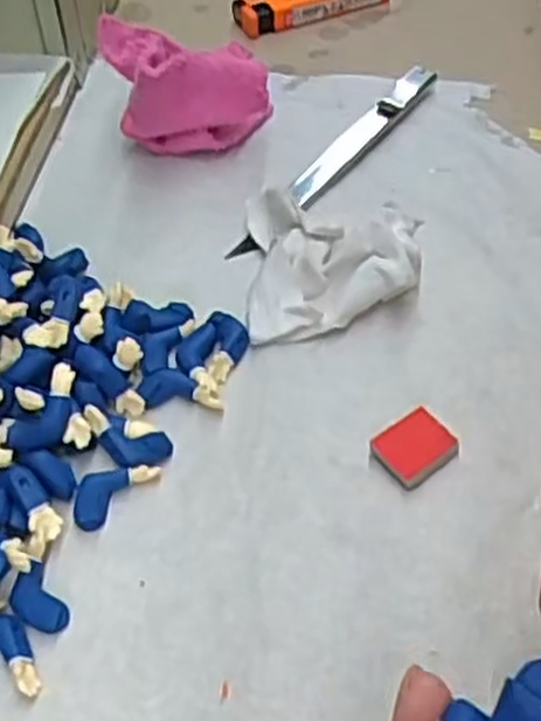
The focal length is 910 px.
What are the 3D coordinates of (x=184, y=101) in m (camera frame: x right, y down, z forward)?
(-0.033, -0.100, 0.350)

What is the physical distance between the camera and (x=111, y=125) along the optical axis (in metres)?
0.39

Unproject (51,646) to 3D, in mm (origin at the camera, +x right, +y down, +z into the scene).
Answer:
(-57, 75, 238)

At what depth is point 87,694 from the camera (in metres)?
0.23

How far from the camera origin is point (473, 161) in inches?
14.60

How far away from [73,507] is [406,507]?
3.81 inches

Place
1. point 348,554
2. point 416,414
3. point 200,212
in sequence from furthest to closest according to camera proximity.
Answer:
point 200,212
point 416,414
point 348,554

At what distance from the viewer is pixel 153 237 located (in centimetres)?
34.7

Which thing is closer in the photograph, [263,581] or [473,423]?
[263,581]

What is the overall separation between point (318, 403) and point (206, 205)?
10.9 centimetres

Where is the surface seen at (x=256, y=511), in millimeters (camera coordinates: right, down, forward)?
(-4, 44, 263)

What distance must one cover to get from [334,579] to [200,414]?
0.233 ft

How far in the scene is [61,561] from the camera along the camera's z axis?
0.838 feet

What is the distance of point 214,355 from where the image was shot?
29.8 centimetres

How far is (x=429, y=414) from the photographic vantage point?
280 millimetres

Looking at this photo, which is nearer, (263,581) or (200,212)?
(263,581)

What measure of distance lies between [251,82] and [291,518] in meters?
0.18

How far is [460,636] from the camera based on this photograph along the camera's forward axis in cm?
23.8

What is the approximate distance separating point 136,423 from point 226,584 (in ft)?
0.20

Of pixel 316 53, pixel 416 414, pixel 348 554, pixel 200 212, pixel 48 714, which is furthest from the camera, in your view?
pixel 316 53

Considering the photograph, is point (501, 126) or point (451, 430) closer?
point (451, 430)

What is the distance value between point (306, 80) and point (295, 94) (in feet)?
0.04

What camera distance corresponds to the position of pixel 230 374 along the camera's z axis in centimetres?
29.9
